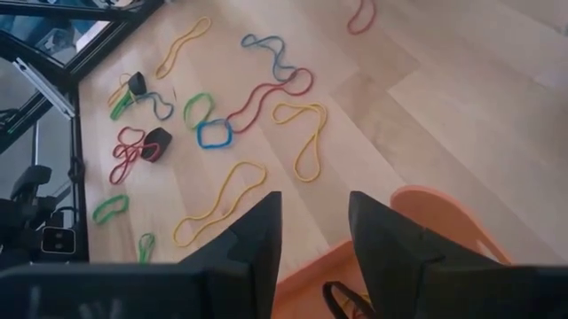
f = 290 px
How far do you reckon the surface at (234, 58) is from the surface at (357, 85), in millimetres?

about 210 mm

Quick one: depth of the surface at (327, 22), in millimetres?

about 388 mm

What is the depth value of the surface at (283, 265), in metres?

about 0.291 m

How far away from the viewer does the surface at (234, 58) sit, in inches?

about 17.6 in

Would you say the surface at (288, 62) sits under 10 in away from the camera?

no

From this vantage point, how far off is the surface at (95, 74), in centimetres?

about 65.2 cm

